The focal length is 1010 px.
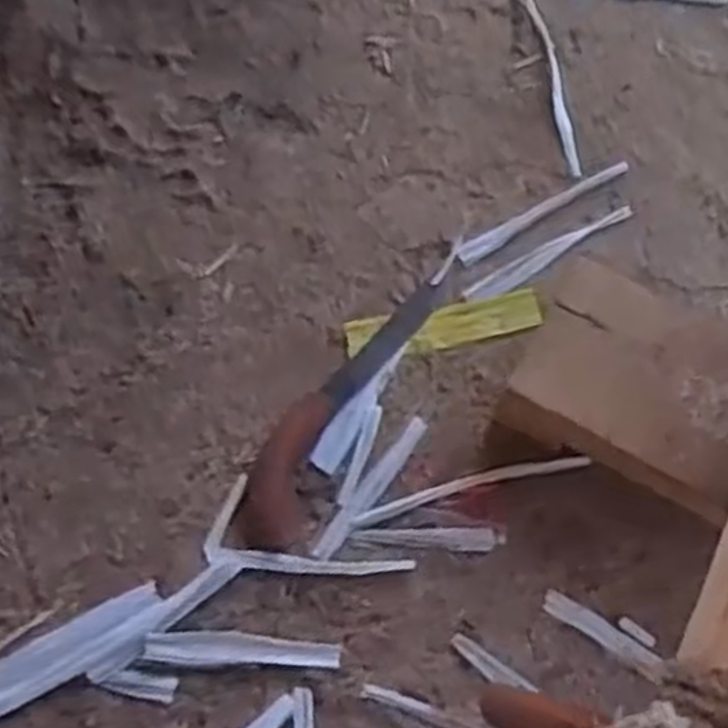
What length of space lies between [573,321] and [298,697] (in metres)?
0.346

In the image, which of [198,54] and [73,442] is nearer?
[73,442]

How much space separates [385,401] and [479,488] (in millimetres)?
104

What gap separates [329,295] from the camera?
0.862m

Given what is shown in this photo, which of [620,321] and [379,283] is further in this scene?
[379,283]

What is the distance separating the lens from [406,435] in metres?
0.823

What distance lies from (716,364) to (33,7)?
67.5 centimetres

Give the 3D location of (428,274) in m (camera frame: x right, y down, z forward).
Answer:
(0.056, -0.076, 0.867)

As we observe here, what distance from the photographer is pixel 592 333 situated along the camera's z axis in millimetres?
732

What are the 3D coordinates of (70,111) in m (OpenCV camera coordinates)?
(-0.252, -0.219, 0.911)

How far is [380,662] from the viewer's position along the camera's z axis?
2.550 feet

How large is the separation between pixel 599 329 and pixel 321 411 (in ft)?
0.761

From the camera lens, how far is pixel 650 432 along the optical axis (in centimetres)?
72.7

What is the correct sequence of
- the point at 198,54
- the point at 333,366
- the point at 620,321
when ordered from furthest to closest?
the point at 198,54 > the point at 333,366 > the point at 620,321

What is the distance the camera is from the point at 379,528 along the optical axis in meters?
0.805

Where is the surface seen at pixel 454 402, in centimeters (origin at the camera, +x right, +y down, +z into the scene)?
(7.6, 3.2, 83.4)

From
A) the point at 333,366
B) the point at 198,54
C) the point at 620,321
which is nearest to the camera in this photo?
the point at 620,321

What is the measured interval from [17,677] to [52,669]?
2.5 centimetres

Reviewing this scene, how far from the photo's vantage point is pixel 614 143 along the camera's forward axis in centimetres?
89.8

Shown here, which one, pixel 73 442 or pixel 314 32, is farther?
pixel 314 32

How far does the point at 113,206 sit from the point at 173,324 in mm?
118

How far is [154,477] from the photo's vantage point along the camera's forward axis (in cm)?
80.9

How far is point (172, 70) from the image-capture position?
0.919 metres
